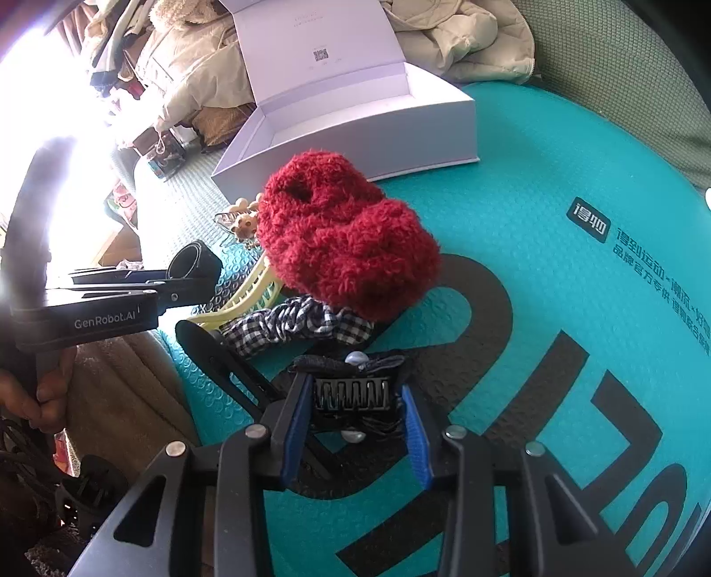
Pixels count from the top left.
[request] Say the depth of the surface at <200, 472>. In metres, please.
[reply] 0.060
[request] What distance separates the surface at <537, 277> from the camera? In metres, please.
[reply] 0.143
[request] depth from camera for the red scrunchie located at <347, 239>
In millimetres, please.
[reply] 108
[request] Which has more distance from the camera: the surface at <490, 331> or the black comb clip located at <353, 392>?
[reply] surface at <490, 331>
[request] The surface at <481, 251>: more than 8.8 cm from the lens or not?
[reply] Yes.
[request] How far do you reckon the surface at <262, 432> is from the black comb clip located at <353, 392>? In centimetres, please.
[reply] 5.0
